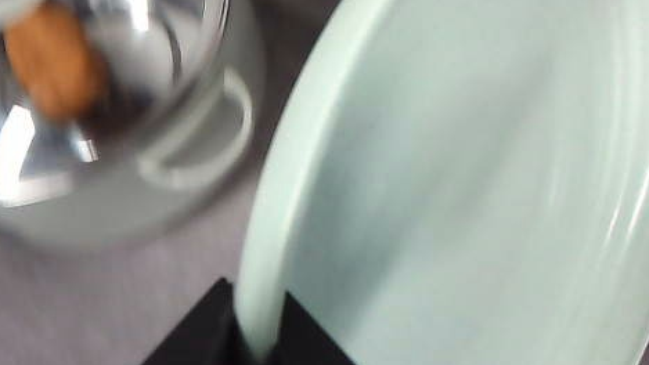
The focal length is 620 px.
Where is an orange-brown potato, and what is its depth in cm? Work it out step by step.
Position in the image: (54, 60)
Edges: (23, 84), (89, 44)
Apparent span = √((89 − 23)² + (84 − 44)²) = 77 px
Real span ≈ 4.8 cm
Distance from the camera = focal length × real span / apparent span = 620 × 4.8 / 77 = 38.6 cm
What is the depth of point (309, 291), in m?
0.131
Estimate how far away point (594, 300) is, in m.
0.211
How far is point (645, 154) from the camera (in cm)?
20.5
